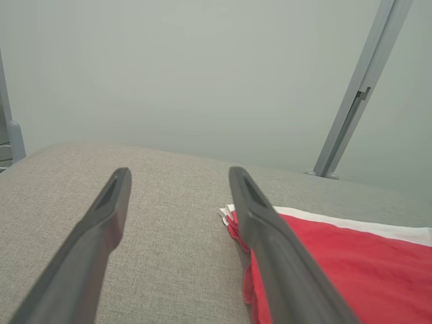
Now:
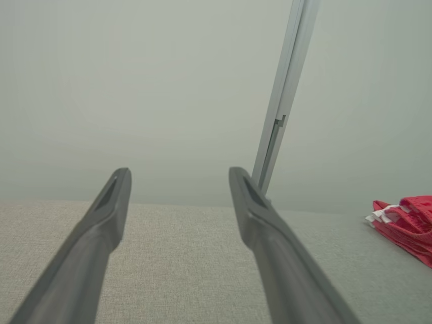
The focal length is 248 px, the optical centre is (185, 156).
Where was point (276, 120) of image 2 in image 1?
[359, 92]
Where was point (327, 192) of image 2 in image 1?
[403, 175]
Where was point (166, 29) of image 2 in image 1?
out of view
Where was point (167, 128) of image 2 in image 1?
[239, 92]
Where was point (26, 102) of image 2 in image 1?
[112, 58]
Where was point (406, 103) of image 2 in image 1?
out of view
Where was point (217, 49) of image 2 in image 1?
[303, 9]
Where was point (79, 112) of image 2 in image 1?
[158, 71]
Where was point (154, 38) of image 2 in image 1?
out of view
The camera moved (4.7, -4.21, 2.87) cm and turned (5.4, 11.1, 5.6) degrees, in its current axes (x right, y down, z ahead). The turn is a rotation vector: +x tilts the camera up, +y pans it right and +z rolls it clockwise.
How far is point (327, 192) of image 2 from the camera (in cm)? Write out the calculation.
In image 1: (403, 175)
Lens distortion: too large to triangulate
Depth ≈ 80.4 cm
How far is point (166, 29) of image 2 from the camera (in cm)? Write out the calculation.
In image 1: out of view, so can't triangulate
Depth ≈ 58.3 cm
